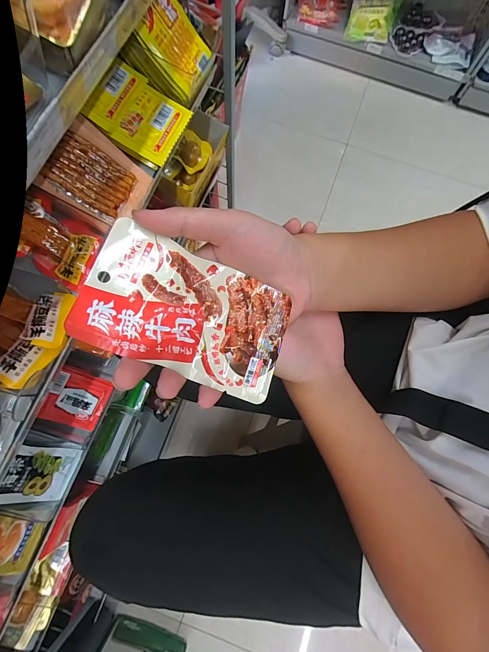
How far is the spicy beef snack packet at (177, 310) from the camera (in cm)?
22.3
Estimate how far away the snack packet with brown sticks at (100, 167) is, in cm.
34.9
